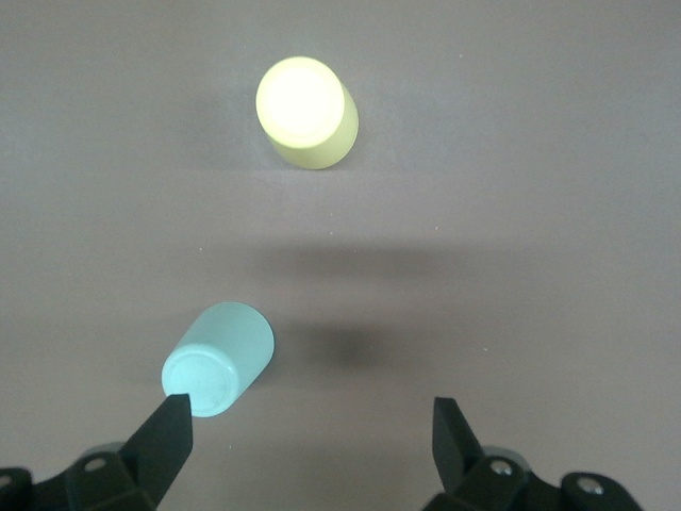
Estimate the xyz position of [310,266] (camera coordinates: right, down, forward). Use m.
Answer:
(-0.029, 0.008, 0.359)

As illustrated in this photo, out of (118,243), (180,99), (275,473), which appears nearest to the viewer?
(180,99)

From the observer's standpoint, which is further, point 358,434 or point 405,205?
point 358,434

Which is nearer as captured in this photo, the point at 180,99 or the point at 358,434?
the point at 180,99

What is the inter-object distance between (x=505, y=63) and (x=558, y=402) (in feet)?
0.979

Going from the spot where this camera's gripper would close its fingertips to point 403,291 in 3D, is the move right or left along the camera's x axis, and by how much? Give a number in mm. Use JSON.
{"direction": "right", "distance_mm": 64}

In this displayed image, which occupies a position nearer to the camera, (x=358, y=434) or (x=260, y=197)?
(x=260, y=197)

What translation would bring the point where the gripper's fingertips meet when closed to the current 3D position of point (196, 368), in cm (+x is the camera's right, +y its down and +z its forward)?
(-9.3, 2.0, 12.7)

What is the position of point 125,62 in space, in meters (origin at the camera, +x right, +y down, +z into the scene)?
(-0.179, -0.160, 0.335)

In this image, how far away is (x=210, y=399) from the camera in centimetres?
29.5

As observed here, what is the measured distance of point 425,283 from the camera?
358 millimetres

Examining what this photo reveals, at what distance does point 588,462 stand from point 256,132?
423mm

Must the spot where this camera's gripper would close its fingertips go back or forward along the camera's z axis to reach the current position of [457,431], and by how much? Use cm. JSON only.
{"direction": "back", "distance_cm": 4.1}

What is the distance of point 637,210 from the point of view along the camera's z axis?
0.342 meters

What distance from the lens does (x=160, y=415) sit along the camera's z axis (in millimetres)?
131

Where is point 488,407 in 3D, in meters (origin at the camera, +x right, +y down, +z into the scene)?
(0.133, 0.137, 0.375)

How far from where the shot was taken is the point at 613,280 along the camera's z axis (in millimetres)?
352

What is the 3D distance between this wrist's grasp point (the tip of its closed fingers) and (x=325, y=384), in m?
0.220

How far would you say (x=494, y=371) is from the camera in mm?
369

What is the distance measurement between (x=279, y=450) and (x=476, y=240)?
10.49 inches

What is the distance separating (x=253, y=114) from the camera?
0.339 m

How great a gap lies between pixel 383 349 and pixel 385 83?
0.226 meters

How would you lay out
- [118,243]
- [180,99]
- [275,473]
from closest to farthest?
[180,99], [118,243], [275,473]

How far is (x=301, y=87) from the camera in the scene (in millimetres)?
255

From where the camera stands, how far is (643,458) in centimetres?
37.8

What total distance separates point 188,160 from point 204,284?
0.355 feet

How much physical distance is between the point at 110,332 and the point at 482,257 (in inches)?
13.42
